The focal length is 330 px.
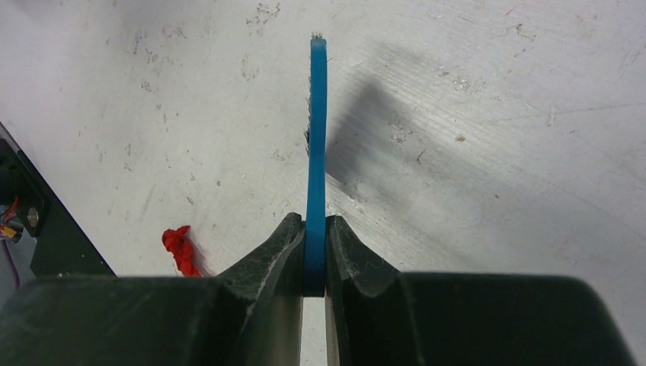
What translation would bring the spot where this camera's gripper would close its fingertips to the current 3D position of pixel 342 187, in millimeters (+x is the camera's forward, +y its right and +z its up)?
(111, 20, 14)

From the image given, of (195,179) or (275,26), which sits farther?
(195,179)

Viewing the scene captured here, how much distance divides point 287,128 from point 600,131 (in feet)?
0.69

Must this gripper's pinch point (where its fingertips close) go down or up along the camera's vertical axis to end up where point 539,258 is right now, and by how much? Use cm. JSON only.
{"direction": "down", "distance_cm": 2.8}

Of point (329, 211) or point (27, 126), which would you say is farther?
point (27, 126)

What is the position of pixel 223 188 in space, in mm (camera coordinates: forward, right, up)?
(321, -94, -6)

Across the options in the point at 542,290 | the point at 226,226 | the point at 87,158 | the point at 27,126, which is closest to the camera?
the point at 542,290

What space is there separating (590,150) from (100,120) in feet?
1.64

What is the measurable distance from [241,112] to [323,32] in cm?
10.3

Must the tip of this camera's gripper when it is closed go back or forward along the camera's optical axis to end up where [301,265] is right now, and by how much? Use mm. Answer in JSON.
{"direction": "back", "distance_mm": 36}

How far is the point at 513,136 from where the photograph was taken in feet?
0.67

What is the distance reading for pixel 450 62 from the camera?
22.0cm

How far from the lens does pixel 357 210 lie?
25.4cm

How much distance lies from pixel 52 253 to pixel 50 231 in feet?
0.11

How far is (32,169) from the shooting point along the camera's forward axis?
20.30 inches

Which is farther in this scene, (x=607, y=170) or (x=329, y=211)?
(x=329, y=211)

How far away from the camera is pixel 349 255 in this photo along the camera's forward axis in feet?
0.31

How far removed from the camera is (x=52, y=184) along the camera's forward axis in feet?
1.60

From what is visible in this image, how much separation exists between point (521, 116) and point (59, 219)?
58.0 centimetres

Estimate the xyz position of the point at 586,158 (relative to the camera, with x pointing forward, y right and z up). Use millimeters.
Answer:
(186, 152, 14)

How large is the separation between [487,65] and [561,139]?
2.48 inches

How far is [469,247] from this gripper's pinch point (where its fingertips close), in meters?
0.12

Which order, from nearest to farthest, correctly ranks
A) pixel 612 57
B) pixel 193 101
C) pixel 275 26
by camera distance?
pixel 612 57, pixel 275 26, pixel 193 101

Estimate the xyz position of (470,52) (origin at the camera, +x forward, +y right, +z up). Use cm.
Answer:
(21.4, 9.8, 8.5)

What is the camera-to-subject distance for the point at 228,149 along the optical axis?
31.7 centimetres

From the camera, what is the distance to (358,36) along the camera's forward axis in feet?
0.83

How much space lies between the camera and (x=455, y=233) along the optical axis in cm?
22.1
